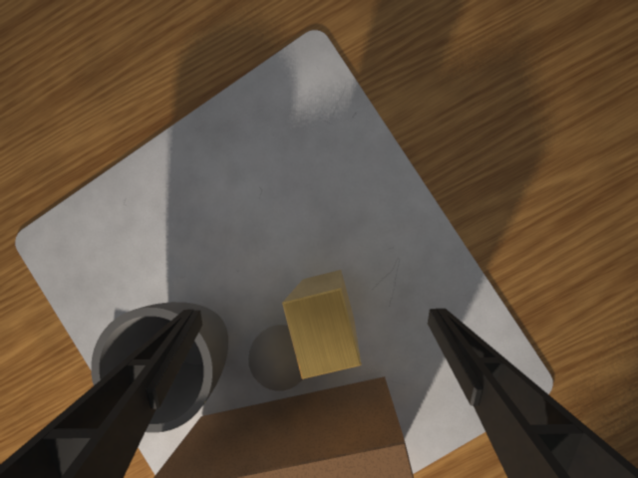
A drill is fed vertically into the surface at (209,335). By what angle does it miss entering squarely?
86 deg.
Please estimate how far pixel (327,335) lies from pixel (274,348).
65 millimetres.
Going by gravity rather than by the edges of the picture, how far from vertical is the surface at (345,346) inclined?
90 deg.
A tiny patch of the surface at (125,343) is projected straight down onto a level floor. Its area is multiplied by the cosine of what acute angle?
83 deg.
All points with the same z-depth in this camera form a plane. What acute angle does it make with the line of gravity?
86 deg.
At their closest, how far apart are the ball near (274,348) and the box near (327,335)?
5 millimetres.
